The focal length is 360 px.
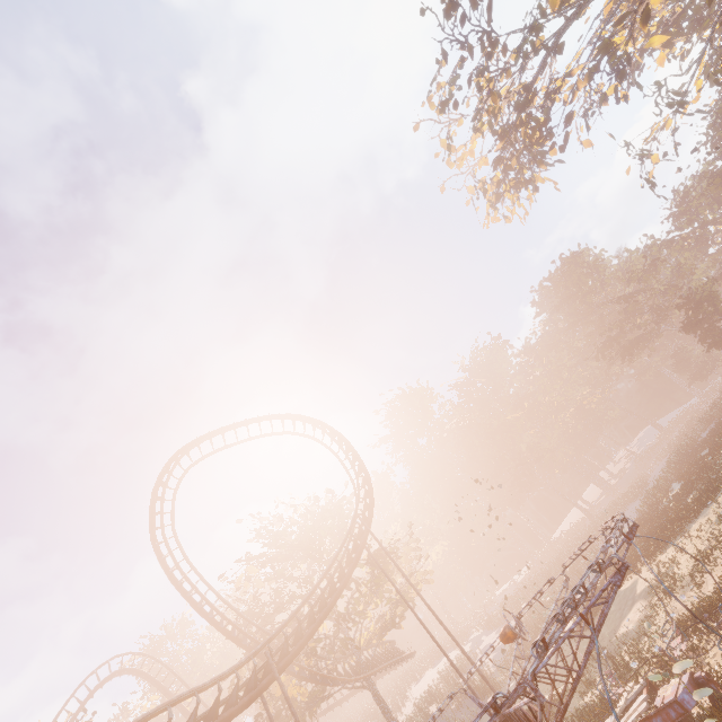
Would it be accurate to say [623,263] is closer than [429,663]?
No

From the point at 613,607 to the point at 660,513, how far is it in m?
10.2

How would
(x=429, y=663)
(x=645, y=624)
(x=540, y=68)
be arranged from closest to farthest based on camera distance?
(x=645, y=624) < (x=540, y=68) < (x=429, y=663)

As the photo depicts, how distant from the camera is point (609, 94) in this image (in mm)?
24297

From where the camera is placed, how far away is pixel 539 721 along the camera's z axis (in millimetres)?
4988

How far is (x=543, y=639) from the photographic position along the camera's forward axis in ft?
15.4

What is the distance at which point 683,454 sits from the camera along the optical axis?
124 feet

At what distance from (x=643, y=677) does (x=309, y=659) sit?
19.7 meters

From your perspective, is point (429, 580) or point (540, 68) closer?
point (540, 68)

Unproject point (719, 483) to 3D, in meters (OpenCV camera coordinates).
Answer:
(18.62, 6.36, 18.77)

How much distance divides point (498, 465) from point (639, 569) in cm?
4053

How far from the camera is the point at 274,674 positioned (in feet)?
46.9

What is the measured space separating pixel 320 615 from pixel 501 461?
4818 centimetres

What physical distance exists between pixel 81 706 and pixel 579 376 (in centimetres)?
7890

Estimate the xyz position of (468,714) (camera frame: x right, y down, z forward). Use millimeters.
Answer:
(8128, 26681, 27234)

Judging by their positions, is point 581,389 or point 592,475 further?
point 581,389

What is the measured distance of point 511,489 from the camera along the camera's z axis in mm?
58281

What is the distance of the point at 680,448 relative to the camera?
40.9 m

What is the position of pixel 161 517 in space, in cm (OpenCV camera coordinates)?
(-1182, 928, 2144)

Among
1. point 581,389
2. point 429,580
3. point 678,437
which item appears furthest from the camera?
point 581,389

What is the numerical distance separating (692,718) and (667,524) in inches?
608

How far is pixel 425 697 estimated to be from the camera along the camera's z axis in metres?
36.1

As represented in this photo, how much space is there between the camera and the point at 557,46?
2136cm
